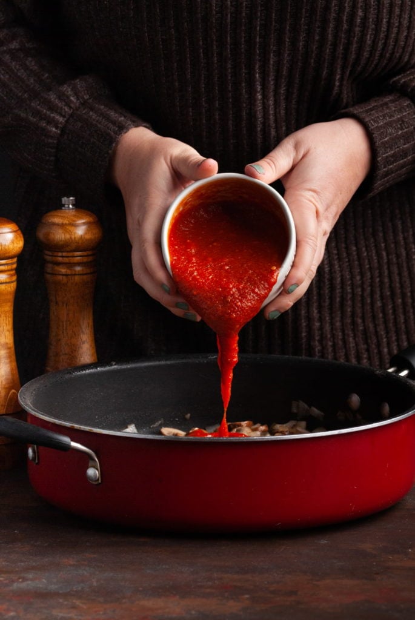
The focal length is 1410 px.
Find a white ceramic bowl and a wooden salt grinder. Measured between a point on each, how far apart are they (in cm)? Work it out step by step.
White ceramic bowl: pixel (239, 189), depth ≈ 109.1 cm
Wooden salt grinder: pixel (70, 283), depth ≈ 118.7 cm
Gap in the image plane ≈ 15.7 cm
Depth gap = 118.7 − 109.1 = 9.6 cm
Total distance = √(gap in the image plane² + depth gap²) = √(15.7² + 9.6²) = 18.4 cm
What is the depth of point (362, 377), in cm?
116.0
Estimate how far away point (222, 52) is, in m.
1.208
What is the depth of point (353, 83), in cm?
123.7
